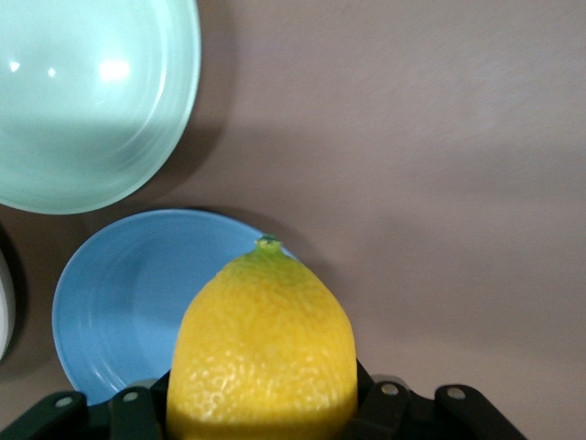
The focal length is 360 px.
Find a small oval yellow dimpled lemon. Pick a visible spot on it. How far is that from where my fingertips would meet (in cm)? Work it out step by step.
Where the fingertips would meet: pixel (272, 350), depth ≈ 16.4 cm
Small oval yellow dimpled lemon: pixel (263, 368), depth ≈ 9.5 cm
Ahead = object depth − fingertip depth = 9.5 − 16.4 = -6.9 cm
Right of the fingertips ≈ 0.2 cm
Down from the fingertips ≈ -2.0 cm
Straight-line distance = √(ahead² + right² + down²) = √((-6.9)² + 0.2² + (-2.0)²) = 7.2 cm
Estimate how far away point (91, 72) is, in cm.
22.0
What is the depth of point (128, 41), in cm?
21.2
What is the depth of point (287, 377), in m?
0.10
